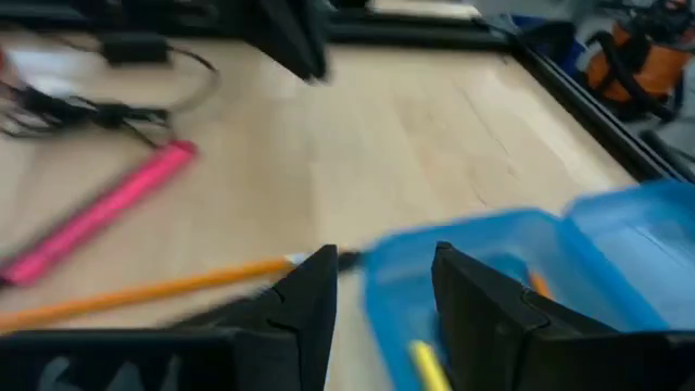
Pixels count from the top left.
Which side would I find the pink pen at (76,229) on relative to my fingers, left or right?
With respect to the fingers, the pink pen at (76,229) is located on the left.

How far off is the pink pen at (76,229) from whoever took this picture (mm)?
From the viewpoint of this photo, the pink pen at (76,229) is 206 millimetres away.

